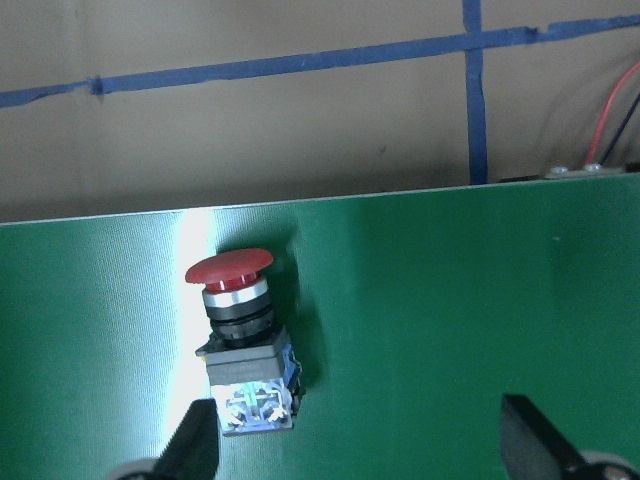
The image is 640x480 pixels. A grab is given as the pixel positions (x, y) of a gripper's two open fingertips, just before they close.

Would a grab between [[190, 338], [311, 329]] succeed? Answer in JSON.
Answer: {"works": true}

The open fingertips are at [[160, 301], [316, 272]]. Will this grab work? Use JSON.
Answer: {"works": true}

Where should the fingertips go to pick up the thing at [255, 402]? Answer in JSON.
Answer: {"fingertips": [[191, 347], [309, 325]]}

